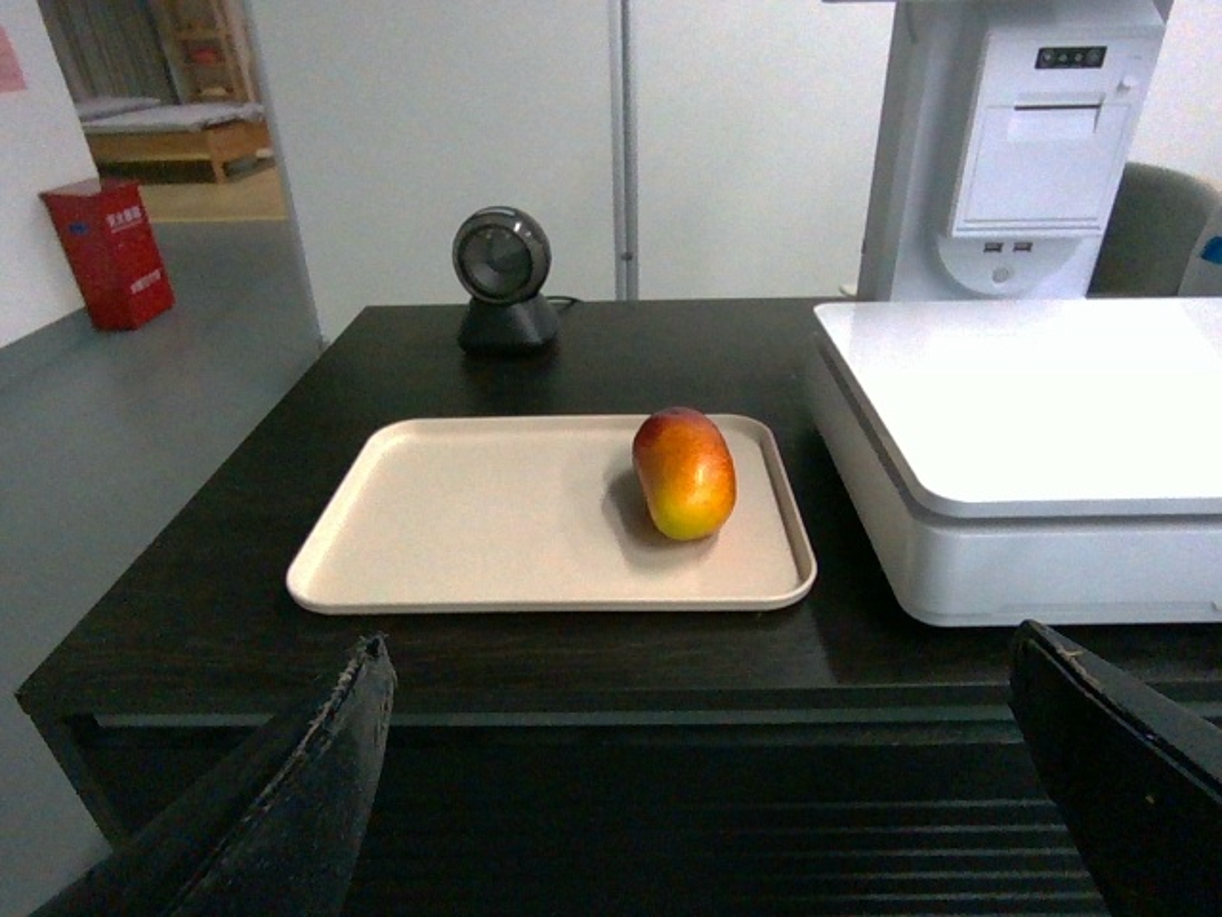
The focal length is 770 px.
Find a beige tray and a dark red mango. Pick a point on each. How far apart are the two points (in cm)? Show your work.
Beige tray: at (497, 526), depth ≈ 49.6 cm
Dark red mango: at (686, 474), depth ≈ 45.5 cm
Gap in the image plane ≈ 12.3 cm
Depth gap = 49.6 - 45.5 = 4.1 cm
Distance = √(gap in the image plane² + depth gap²) = √(12.3² + 4.1²) = 13.0 cm
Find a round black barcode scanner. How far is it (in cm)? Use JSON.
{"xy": [503, 277], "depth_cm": 72.7}
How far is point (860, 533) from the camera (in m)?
0.480
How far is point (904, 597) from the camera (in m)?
0.392
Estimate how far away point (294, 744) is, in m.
0.079
